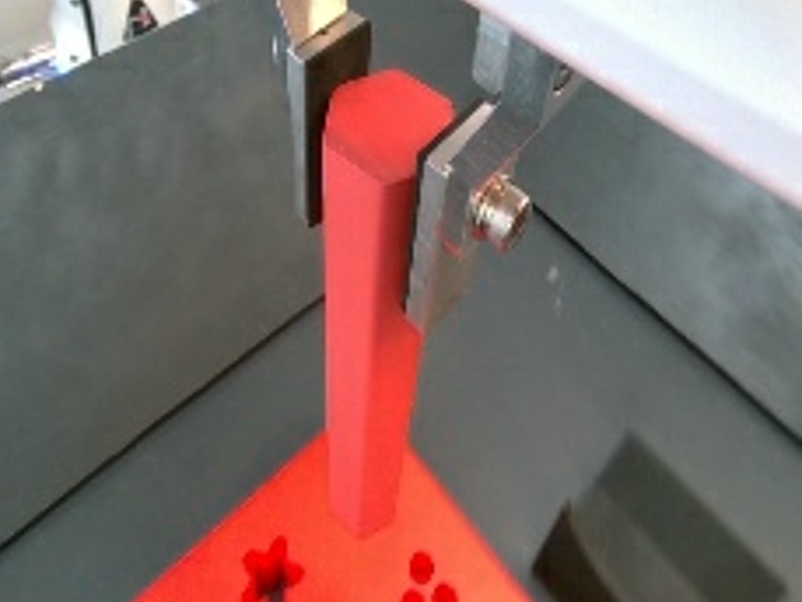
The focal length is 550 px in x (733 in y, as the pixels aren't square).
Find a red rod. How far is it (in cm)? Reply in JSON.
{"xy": [362, 323], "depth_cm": 15.6}
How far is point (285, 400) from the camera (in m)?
0.46
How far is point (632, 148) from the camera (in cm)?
51.1
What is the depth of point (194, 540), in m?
0.40
